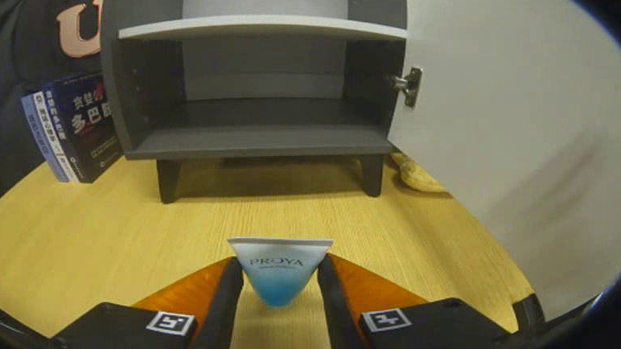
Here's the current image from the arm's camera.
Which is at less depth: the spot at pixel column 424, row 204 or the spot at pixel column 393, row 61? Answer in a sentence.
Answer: Looking at the spot at pixel column 424, row 204 and the spot at pixel column 393, row 61, what sits nearer the lens is the spot at pixel column 393, row 61.
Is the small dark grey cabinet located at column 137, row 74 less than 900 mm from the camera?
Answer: yep
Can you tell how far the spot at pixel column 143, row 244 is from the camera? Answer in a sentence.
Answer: In camera coordinates, the spot at pixel column 143, row 244 has a depth of 353 mm.
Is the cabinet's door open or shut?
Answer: The cabinet's door is open.
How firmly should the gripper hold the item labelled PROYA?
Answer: Gently, without crushing it.
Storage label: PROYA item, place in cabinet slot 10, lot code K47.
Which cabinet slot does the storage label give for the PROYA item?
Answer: Slot 10
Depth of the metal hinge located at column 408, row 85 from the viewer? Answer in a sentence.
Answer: The camera sees the metal hinge located at column 408, row 85 at a depth of 370 mm.
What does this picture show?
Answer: A gripper holds a white and blue PROYA item in front of an open, empty grey cabinet on a wood-grain table, with some books to the left.
